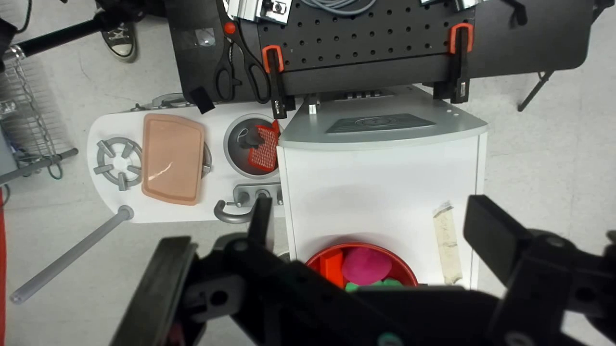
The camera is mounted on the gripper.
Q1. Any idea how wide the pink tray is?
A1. roughly 156 millimeters

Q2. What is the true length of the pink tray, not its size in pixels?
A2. roughly 227 millimeters

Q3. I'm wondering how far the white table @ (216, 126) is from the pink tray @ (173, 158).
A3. roughly 134 millimeters

